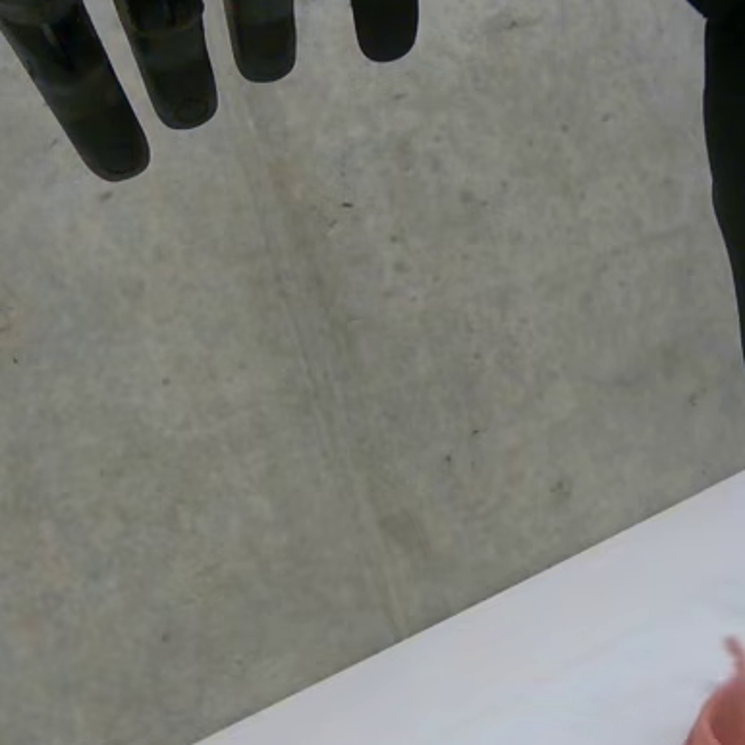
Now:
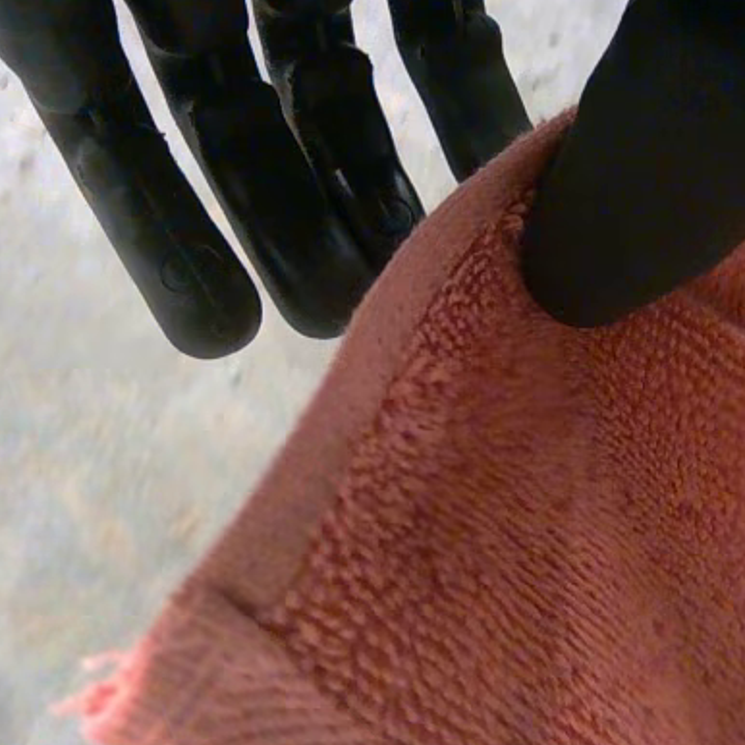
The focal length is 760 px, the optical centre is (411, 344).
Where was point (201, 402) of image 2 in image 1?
[58, 206]
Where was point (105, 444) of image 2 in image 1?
out of view
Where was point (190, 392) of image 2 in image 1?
[49, 191]
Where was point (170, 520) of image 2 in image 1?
out of view
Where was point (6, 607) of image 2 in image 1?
out of view
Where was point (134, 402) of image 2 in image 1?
out of view
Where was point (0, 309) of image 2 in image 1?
out of view
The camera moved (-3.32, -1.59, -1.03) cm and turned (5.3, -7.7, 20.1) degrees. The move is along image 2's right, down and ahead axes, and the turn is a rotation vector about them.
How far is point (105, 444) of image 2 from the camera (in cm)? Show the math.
In image 1: out of view, so can't triangulate
Depth: about 67.5 cm
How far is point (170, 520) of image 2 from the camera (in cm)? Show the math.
In image 1: out of view, so can't triangulate
Depth: about 67.3 cm
